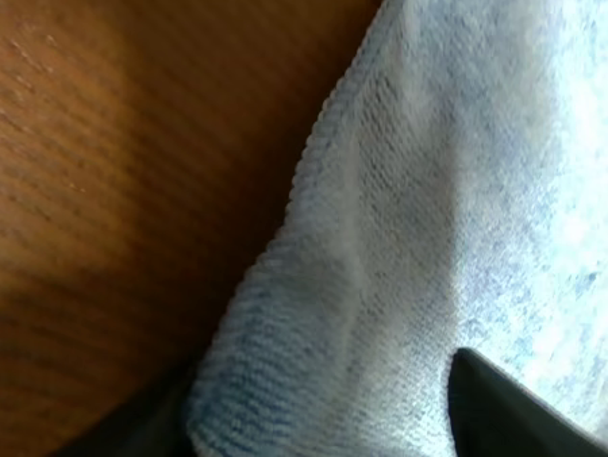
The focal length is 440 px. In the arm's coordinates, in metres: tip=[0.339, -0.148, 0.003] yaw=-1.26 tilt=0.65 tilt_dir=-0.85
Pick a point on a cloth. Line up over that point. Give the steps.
Cloth: at (515, 211)
Going straight down, the gripper lands at: (303, 360)
Gap right in the picture ≈ 0.087 m
Gap up in the picture ≈ 0.025 m
Picture right, in the arm's axes = (cos(yaw), sin(yaw)) = (cos(-1.26), sin(-1.26)) = (0.306, -0.952)
Picture up, in the arm's axes = (-sin(yaw), cos(yaw)) = (0.952, 0.306)
Move = gap right × picture right + gap up × picture up = 0.087 × (0.306, -0.952) + 0.025 × (0.952, 0.306) = (0.050, -0.075) m
Target = tip + move = (0.339, -0.148) + (0.050, -0.075) = (0.389, -0.223) m
Distance to move = √(0.050² + (-0.075)²) = 0.090 m
Lined up before the move (within 0.02 m)? 0.090 ≥ 0.02, so no
